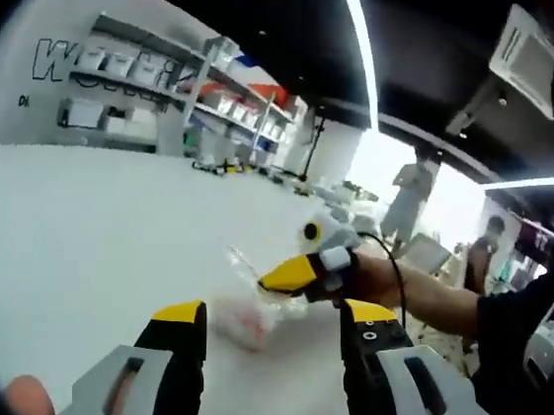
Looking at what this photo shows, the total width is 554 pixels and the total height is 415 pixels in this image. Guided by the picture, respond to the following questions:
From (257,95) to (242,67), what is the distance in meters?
0.637

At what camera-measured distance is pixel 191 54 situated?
6.089ft

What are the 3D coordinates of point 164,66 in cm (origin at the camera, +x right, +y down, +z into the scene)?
(-153.9, -195.9, 207.9)

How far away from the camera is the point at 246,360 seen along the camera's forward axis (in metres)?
0.168

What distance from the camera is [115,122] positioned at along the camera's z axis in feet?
5.129

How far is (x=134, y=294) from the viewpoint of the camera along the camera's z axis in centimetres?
18.2

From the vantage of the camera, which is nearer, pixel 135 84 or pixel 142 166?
pixel 142 166

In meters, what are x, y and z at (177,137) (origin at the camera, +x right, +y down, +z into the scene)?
(-0.915, -0.647, 1.691)

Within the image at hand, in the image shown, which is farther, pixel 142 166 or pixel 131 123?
pixel 131 123

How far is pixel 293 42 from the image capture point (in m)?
2.938

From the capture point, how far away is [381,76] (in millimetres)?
3049

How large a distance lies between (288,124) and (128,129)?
145.94 inches

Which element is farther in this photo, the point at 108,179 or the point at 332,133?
the point at 332,133

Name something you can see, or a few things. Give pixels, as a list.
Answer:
- resealable bag (247,319)
- white table (92,242)

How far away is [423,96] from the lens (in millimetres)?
2865

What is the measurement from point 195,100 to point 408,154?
5193 millimetres

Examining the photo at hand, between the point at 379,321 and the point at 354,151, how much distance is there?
5.873 meters

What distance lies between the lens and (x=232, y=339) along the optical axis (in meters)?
0.189
